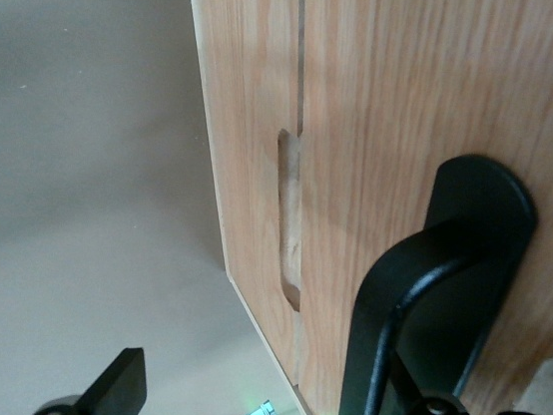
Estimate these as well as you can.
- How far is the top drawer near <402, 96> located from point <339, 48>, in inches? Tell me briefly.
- A string stretched from the top drawer near <402, 96> to point <339, 48> would measure 1.4 in.
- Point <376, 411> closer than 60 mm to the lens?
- no
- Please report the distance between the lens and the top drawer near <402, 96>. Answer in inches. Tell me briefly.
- The top drawer near <402, 96> appears at a camera distance of 4.6 in.
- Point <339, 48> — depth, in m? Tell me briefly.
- The distance between the lens and point <339, 48> is 0.138 m.
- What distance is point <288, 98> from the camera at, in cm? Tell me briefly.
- The camera sees point <288, 98> at a depth of 18.6 cm.
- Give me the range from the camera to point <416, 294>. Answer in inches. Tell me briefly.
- The depth of point <416, 294> is 3.7 in.
